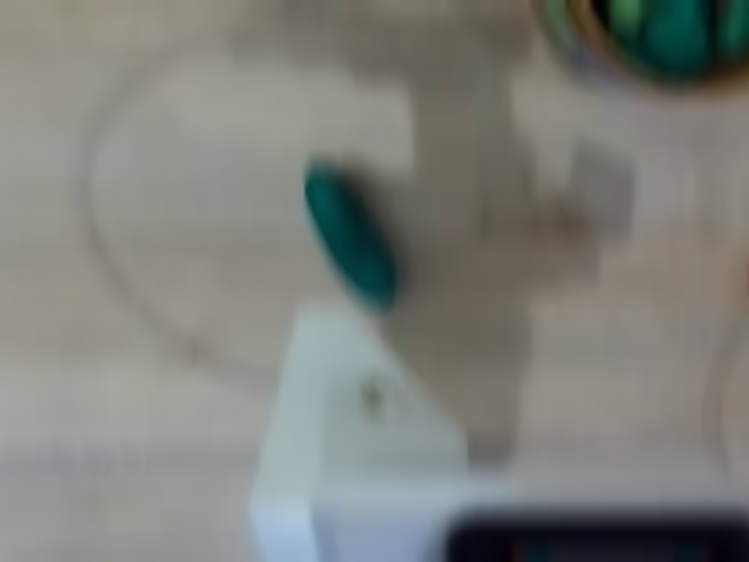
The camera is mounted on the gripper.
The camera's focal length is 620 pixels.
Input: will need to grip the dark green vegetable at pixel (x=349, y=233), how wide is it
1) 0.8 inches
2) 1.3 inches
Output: 2
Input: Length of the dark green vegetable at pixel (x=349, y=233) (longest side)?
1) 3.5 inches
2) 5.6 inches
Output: 1
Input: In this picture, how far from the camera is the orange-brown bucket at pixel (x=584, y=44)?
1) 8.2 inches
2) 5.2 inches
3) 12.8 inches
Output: 3
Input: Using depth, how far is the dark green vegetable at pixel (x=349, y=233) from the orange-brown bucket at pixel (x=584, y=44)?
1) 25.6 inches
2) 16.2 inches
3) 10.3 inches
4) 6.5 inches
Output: 4
